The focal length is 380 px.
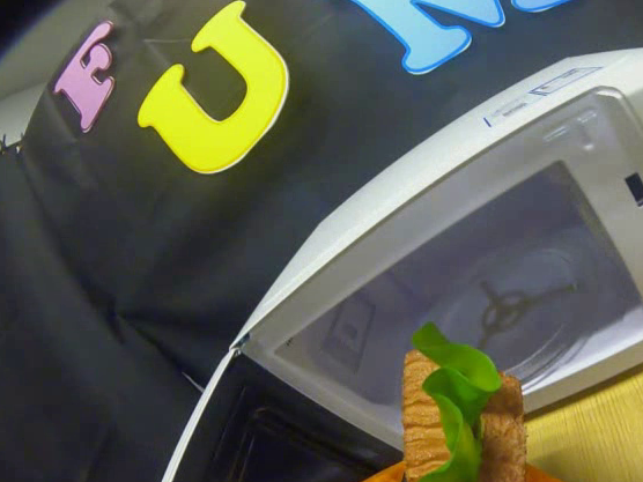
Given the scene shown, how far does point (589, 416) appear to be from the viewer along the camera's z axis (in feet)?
0.696

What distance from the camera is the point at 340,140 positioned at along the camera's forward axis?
1.884 ft

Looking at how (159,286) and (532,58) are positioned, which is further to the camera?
(159,286)

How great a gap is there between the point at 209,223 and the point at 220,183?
0.092 metres

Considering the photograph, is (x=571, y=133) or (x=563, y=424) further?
(x=563, y=424)

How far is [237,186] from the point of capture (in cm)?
66.4

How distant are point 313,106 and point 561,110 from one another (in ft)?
1.557

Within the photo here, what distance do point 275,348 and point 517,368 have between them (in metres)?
0.203

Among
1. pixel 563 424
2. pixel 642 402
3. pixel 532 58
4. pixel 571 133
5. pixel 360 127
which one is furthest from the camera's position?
pixel 360 127

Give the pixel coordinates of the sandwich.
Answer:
(462, 465)

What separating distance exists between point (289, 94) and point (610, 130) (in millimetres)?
520

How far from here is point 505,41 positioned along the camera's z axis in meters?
0.423

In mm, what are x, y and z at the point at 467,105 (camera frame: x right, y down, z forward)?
(192, -235, 486)

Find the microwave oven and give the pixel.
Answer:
(542,232)

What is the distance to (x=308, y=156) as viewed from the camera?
0.602 metres

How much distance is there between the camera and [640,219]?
0.148 metres

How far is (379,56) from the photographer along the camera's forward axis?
0.501 metres

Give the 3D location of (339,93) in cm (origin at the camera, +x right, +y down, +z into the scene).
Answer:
(0.8, -26.2, 54.5)

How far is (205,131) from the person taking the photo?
2.101ft
